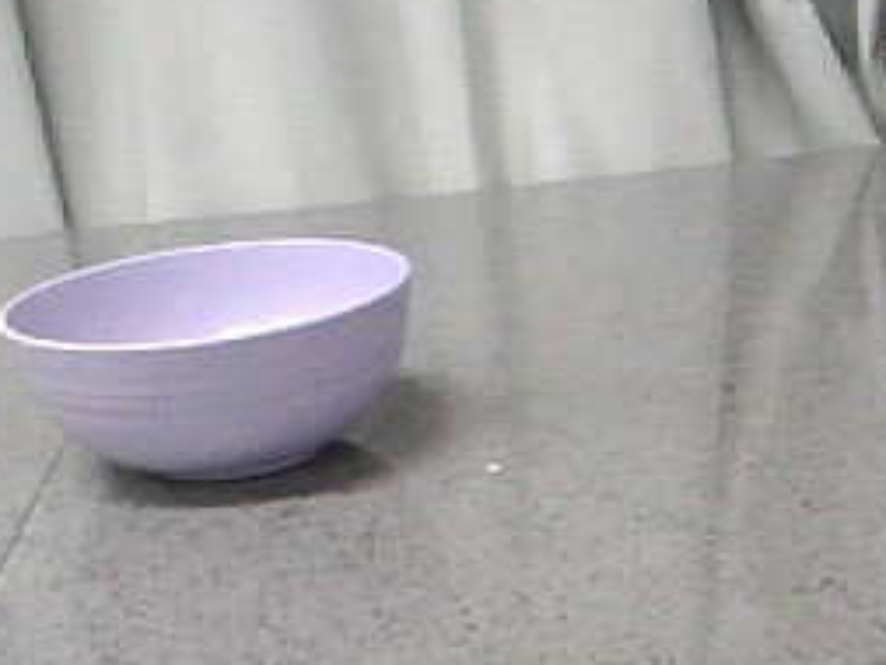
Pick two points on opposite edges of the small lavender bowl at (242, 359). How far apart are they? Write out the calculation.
Physical size ≈ 11.4 cm
Opposite edges: (29, 373), (399, 349)
Apparent size = √((399 − 29)² + (373 − 349)²) = 371 px
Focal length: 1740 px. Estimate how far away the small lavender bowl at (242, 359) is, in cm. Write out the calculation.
Distance from the camera = focal length × physical size / apparent size = 1740 × 11.4 / 371 = 53.5 cm
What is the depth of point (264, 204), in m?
1.000
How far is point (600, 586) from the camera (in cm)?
47.5
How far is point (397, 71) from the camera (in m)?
0.987
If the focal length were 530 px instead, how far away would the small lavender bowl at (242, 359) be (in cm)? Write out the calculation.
Distance from the camera = focal length × physical size / apparent size = 530 × 11.4 / 371 = 16.3 cm
